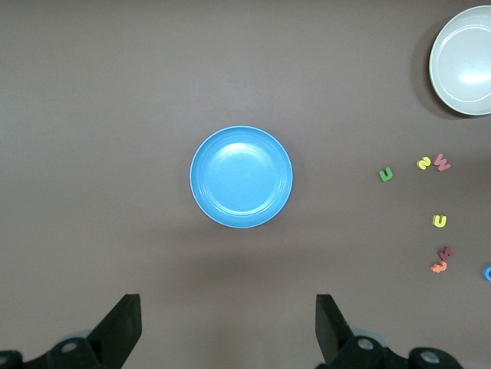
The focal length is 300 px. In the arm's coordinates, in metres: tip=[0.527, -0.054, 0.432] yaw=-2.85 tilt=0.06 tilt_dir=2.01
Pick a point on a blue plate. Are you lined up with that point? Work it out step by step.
Blue plate: pixel (241, 176)
Where the gripper would land: (240, 186)
Gap right in the image ≈ 0.001 m
Gap up in the image ≈ 0.022 m
Image right, in the arm's axes = (cos(yaw), sin(yaw)) = (cos(-2.85), sin(-2.85)) = (-0.958, -0.287)
Image up, in the arm's axes = (-sin(yaw), cos(yaw)) = (0.287, -0.958)
Move = gap right × image right + gap up × image up = 0.001 × (-0.958, -0.287) + 0.022 × (0.287, -0.958) = (0.005, -0.021) m
Target = tip + move = (0.527, -0.054) + (0.005, -0.021) = (0.532, -0.075) m
Distance to move = √(0.005² + (-0.021)²) = 0.022 m
Lined up (within 0.02 m)? 0.022 ≥ 0.02, so no
